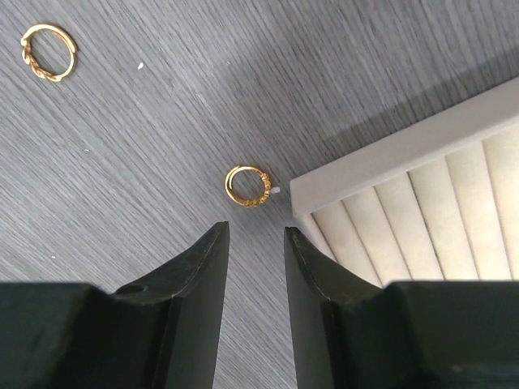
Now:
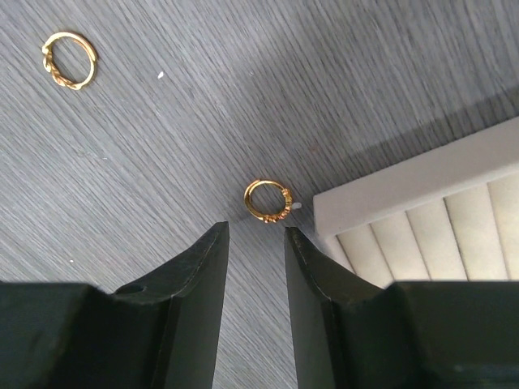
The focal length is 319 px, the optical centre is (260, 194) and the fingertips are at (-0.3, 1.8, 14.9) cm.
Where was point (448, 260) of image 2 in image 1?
[416, 235]
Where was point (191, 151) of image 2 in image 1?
[172, 141]
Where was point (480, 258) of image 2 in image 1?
[445, 231]
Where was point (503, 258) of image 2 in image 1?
[465, 230]
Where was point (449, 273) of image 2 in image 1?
[418, 248]
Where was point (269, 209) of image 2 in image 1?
[249, 194]
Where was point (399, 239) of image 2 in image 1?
[370, 215]
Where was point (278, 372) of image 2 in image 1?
[264, 358]
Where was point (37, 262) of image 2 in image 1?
[17, 260]
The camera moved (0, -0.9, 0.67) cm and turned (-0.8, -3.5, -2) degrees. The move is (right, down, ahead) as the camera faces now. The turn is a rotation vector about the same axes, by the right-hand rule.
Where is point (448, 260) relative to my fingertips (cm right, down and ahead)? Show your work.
Match in image 1: (416, 235)
Lens distortion: small
Without the rotation = (416, 235) rotated by (0.8, 3.5, 2) degrees = (439, 238)
Parallax in y = 238 - 260 = -22 px
Pixels from centre = 238 - 194 = 44 px
Depth = (focal length * move down - pixels from centre * move ahead) / parallax = (319 * (-0.9) - 44 * 0.67) / (-22) = (-287.1 - 29.48) / (-22) = -316.58 / (-22) = 14.4 cm
Right of the camera = (x - centre x) * depth / focal length = (448 - 260) * 14.4 / 319 = 8.5 cm
Down from the camera = (y - centre y) * depth / focal length = (260 - 194) * 14.4 / 319 = 3.0 cm
Offset = (right, down, depth) - fingertips = (8.5, 3.0, 14.4) - (-0.3, 1.8, 14.9) = (8.8, 1.2, -0.5) cm
Between the fingers? no
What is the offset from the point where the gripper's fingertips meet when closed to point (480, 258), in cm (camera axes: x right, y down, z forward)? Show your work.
Match in image 1: (445, 231)
Lens distortion: small
Without the rotation = (445, 231) rotated by (0.8, 3.5, 2) degrees = (470, 235)
Parallax in y = 235 - 258 = -23 px
Pixels from centre = 235 - 194 = 41 px
Depth = (focal length * move down - pixels from centre * move ahead) / parallax = (319 * (-0.9) - 41 * 0.67) / (-23) = (-287.1 - 27.47) / (-23) = -314.57 / (-23) = 13.7 cm
Right of the camera: about 9.6 cm
Down from the camera: about 2.8 cm
Offset = (right, down, depth) - fingertips = (9.6, 2.8, 13.7) - (-0.3, 1.8, 14.9) = (9.9, 1.0, -1.2) cm
Between the fingers? no
